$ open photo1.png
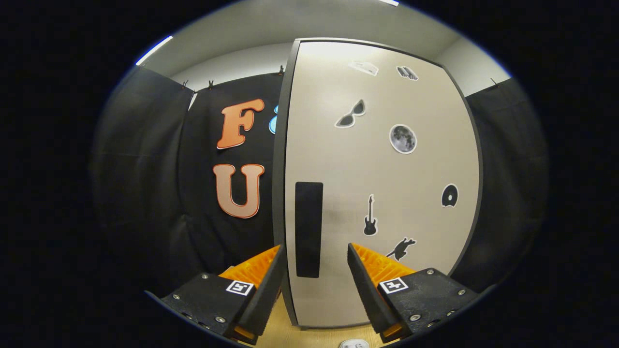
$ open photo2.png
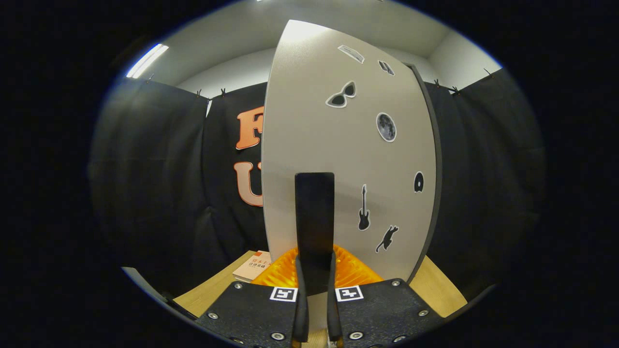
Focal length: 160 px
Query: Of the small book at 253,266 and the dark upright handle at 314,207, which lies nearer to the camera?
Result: dark upright handle
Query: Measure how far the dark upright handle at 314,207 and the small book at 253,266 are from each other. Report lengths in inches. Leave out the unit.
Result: 24.0
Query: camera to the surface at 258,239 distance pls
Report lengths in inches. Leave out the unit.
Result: 32.4
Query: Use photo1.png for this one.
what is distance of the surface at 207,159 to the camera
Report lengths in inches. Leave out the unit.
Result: 27.3
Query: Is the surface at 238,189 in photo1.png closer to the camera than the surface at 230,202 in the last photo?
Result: yes
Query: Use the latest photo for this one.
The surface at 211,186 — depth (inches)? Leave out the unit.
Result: 33.3
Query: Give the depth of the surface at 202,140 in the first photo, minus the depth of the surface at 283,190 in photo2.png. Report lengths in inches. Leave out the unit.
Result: 22.2
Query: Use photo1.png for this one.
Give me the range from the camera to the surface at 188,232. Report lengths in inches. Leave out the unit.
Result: 25.0
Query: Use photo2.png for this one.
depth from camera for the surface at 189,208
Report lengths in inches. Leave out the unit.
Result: 28.7
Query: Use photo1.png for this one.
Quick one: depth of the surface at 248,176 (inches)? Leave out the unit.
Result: 26.8
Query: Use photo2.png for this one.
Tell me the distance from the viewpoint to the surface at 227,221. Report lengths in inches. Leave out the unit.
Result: 32.9
